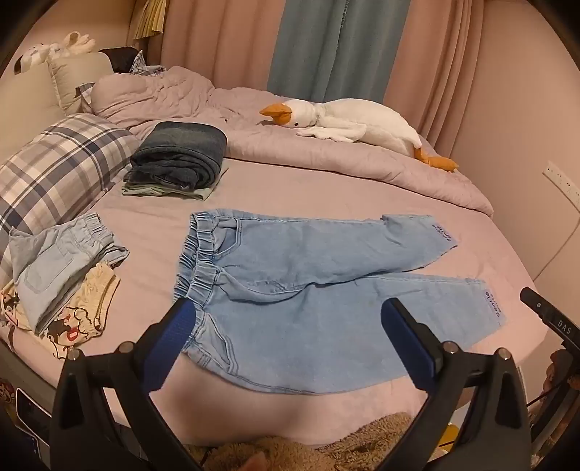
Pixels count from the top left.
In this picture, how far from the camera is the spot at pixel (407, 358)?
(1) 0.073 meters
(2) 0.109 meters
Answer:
(1) 0.073 meters
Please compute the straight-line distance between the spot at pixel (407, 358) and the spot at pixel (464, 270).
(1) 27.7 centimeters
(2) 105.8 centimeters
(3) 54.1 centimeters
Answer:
(3) 54.1 centimeters
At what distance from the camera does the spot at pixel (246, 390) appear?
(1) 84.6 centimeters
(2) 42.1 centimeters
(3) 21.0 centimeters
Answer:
(3) 21.0 centimeters
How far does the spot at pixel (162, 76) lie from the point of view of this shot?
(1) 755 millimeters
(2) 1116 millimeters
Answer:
(1) 755 millimeters
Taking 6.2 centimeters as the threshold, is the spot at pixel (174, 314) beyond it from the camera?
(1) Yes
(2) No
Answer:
(1) Yes
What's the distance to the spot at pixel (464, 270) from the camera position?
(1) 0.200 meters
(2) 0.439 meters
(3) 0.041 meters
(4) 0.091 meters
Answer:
(2) 0.439 meters
